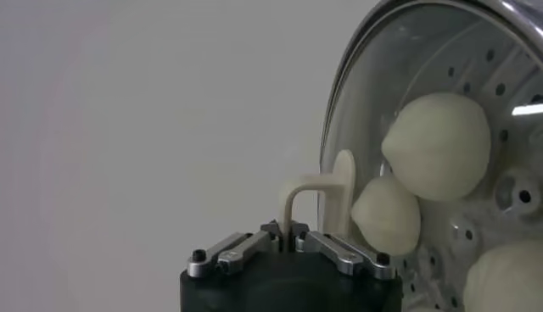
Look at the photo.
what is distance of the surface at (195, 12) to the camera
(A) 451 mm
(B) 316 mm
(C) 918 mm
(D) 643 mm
(A)
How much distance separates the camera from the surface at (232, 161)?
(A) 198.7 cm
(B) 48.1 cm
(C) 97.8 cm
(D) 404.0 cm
(B)
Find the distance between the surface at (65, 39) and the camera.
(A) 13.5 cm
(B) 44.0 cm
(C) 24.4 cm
(B)
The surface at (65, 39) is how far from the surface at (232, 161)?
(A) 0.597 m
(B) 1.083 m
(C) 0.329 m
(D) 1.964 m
(C)
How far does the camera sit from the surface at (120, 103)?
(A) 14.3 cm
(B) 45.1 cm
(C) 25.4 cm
(B)
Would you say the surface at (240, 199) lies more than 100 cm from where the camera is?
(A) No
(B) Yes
(A)
